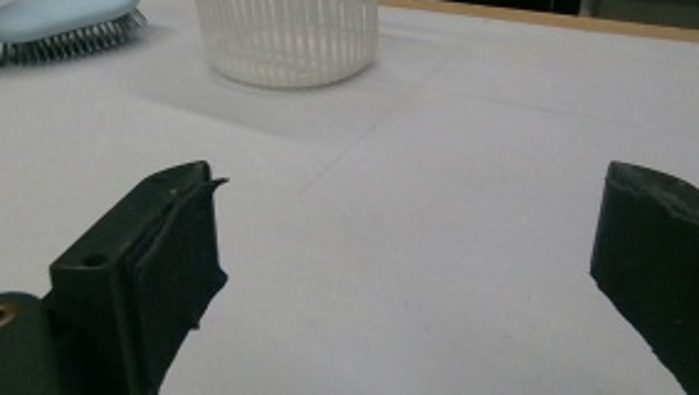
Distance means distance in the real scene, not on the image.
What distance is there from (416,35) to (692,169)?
236 millimetres

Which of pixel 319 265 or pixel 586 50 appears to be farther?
pixel 586 50

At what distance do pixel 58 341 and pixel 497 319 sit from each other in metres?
0.156

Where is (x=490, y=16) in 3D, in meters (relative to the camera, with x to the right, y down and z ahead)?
(0.135, -0.174, 0.505)

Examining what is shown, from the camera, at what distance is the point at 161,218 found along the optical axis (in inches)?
3.02

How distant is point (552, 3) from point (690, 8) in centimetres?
37.6

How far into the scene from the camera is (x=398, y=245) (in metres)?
0.226

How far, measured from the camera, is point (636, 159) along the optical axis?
267 mm

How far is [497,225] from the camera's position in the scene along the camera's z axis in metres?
0.232

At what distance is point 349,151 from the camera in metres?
0.288

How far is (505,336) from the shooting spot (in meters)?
0.185

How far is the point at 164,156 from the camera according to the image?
11.66 inches

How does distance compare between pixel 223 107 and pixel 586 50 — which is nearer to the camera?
pixel 223 107

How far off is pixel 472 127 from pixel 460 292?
0.419 ft

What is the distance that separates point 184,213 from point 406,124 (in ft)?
0.787

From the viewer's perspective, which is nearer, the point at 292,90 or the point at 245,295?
the point at 245,295

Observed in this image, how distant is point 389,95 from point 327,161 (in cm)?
8.4

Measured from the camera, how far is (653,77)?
344 mm

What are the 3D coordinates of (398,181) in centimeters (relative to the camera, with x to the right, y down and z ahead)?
(2.4, -0.8, 26.4)

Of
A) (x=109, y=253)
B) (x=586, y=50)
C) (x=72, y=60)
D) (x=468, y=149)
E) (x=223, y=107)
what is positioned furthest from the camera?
(x=72, y=60)

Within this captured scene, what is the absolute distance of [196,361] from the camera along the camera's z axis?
18.4cm

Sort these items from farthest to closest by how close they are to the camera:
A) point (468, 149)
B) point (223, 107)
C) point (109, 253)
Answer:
1. point (223, 107)
2. point (468, 149)
3. point (109, 253)

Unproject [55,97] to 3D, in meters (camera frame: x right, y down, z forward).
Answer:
(-0.200, -0.068, 0.366)
